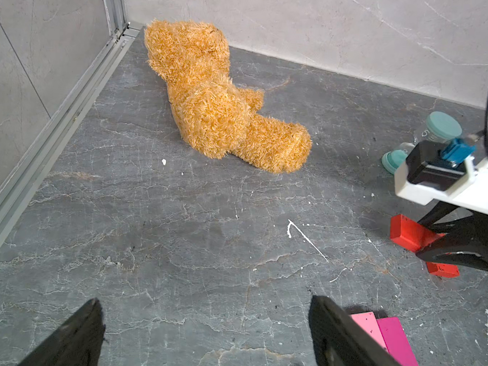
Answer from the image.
The teal timer seen at <440, 128>: nearer than 28 inches to the end effector's fingertips? Write 1 for yes and 0 for no.
=> 1
